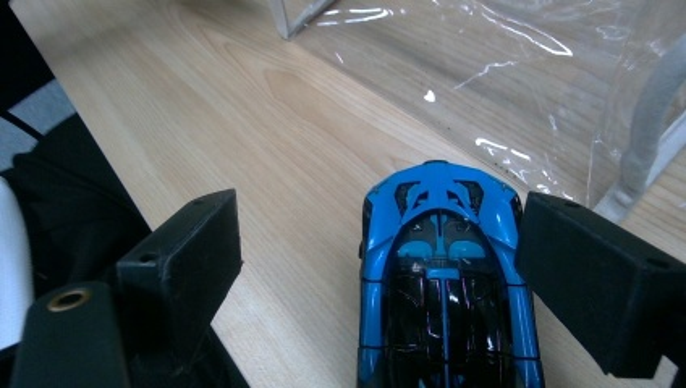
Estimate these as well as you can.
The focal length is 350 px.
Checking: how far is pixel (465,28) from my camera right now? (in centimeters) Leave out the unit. 23.7
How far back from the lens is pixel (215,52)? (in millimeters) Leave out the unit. 287
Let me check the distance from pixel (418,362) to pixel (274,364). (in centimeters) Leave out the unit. 7.0
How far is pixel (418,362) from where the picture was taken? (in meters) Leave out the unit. 0.119
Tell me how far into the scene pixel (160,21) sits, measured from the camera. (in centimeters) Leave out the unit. 33.2
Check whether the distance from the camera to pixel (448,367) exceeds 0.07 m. Yep
